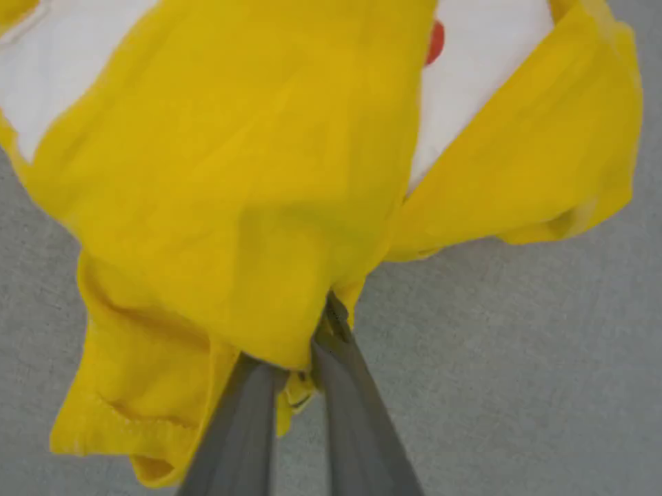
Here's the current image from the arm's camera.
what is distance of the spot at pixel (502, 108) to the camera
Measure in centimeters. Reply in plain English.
The camera is separated from the spot at pixel (502, 108) by 11.8 cm.
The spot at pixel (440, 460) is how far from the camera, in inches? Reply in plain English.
The camera sees the spot at pixel (440, 460) at a depth of 6.0 in.
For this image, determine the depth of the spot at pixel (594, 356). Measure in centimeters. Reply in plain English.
The range from the camera to the spot at pixel (594, 356) is 17.9 cm.
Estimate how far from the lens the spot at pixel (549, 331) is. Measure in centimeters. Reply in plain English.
In camera coordinates, the spot at pixel (549, 331) has a depth of 16.9 cm.
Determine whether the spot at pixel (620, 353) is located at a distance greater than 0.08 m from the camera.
Yes
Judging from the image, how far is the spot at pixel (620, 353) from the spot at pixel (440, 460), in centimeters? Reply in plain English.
distance from the spot at pixel (620, 353) to the spot at pixel (440, 460) is roughly 11.6 cm
